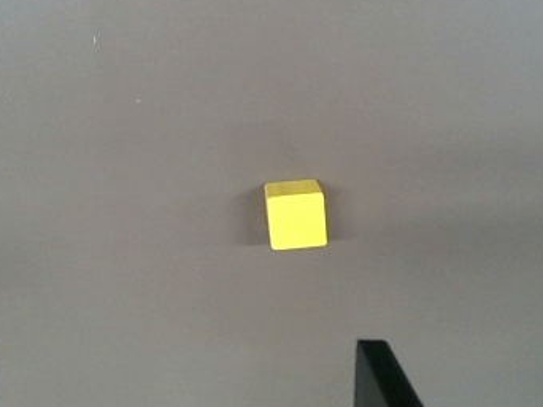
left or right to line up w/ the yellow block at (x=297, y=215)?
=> Right.
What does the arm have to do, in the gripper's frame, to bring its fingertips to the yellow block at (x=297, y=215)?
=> 8.1 cm to the right / 5.7 cm down / 36.9 cm forward.
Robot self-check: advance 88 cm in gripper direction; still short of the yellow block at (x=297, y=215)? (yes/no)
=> No.
